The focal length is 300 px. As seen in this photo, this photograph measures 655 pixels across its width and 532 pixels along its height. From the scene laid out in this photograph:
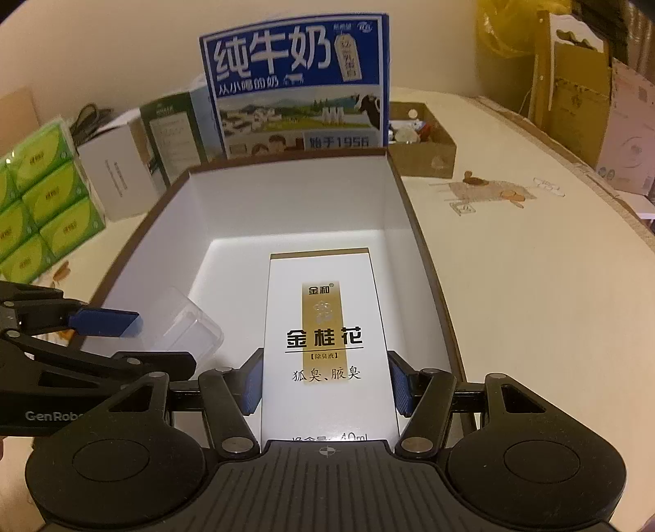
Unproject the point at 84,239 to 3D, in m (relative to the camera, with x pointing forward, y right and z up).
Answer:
(0.463, -0.482, 0.087)

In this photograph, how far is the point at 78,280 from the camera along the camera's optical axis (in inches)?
15.25

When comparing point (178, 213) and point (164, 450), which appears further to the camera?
point (178, 213)

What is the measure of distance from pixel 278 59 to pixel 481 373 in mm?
401

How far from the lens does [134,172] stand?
0.443 m

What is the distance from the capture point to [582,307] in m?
0.283

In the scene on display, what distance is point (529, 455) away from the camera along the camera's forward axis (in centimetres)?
4.6

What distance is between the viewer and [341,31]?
0.831 ft

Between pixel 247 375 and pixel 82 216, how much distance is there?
579 mm

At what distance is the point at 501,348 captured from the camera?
0.266 metres

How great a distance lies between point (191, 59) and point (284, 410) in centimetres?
122.4

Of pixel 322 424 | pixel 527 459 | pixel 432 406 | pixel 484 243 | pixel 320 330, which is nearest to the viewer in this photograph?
pixel 527 459

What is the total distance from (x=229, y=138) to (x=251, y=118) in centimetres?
4.4

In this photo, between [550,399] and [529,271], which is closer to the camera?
[550,399]

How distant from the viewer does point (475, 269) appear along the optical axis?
34.4 cm

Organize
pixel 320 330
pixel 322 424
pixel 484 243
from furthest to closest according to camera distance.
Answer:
pixel 484 243, pixel 320 330, pixel 322 424

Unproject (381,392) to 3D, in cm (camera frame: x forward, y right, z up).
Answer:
(11.1, 2.1, -4.2)

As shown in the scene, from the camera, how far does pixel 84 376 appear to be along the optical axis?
0.085m

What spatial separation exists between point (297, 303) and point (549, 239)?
1.403 ft

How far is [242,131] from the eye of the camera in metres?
0.357

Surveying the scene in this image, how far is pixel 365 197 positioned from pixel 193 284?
23.6 centimetres

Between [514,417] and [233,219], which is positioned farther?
[233,219]

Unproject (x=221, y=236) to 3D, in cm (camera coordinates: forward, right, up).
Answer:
(40.5, -14.7, 6.6)
